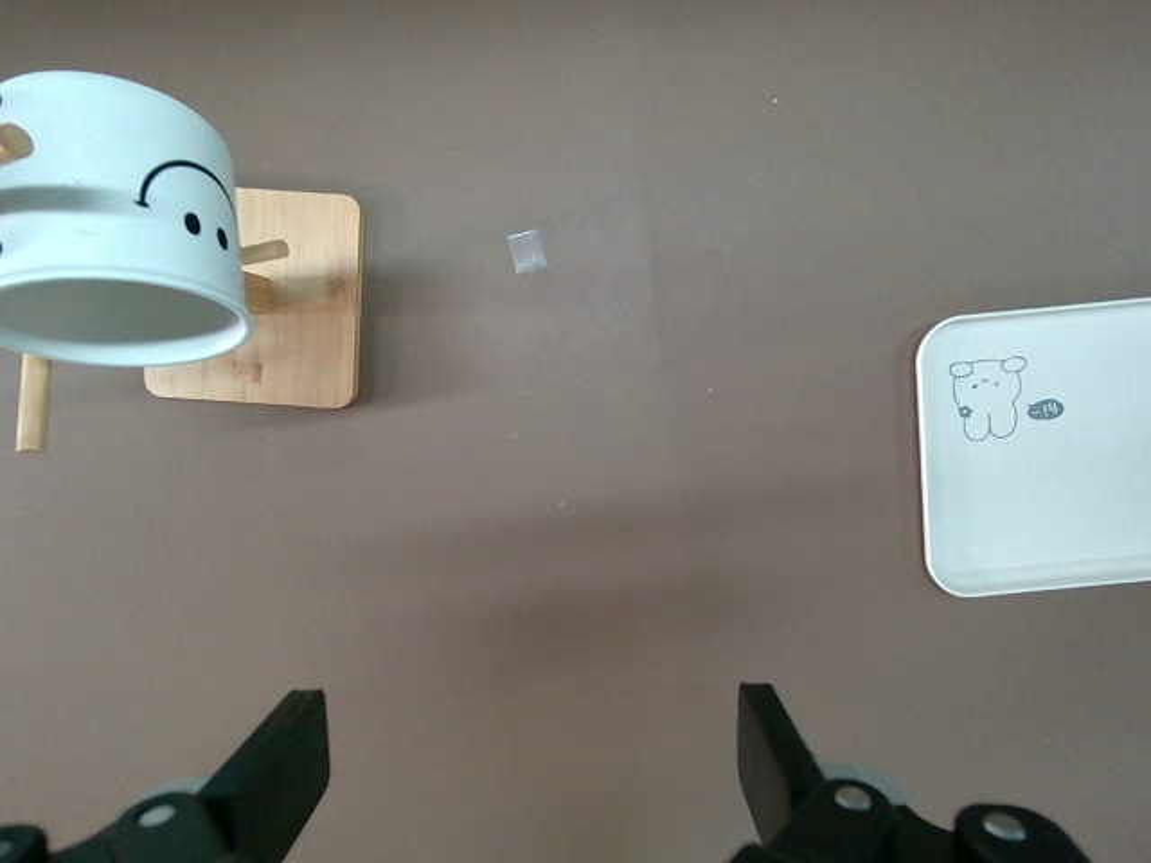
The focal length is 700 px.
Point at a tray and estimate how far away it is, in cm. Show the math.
Location: (1036, 394)
Endpoints: (1032, 309), (1044, 589)
Apparent span = √((1044 − 1032)² + (589 − 309)²) = 280 px
Physical span ≈ 22.0 cm
Depth = focal length × physical span / apparent span = 700 × 22.0 / 280 = 55.0 cm
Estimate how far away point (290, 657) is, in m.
0.558
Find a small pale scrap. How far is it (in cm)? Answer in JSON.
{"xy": [526, 243], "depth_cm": 52.8}
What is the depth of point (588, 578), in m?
0.551
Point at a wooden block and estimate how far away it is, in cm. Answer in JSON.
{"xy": [297, 360], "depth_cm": 52.5}
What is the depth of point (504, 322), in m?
0.533
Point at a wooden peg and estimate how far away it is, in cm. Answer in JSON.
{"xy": [33, 369], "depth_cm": 30.1}
